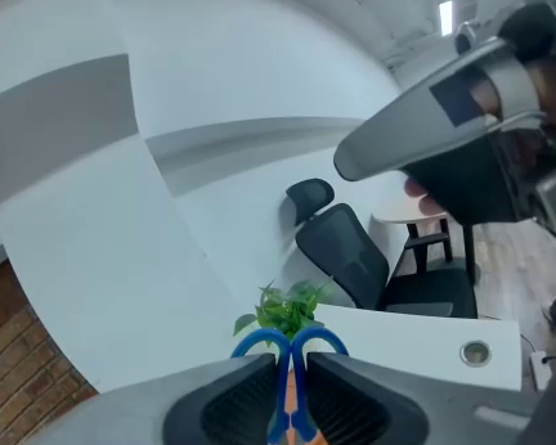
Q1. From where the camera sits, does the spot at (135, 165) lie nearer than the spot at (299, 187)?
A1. yep

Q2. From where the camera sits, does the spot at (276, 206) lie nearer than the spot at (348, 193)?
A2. yep

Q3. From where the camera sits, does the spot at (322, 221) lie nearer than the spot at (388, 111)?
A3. nope

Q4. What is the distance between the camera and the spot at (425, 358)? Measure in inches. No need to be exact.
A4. 10

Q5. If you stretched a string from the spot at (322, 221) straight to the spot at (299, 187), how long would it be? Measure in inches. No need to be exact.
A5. 8

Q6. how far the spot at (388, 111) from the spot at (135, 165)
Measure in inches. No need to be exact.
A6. 21

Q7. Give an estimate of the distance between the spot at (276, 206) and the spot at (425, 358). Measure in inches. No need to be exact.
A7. 31

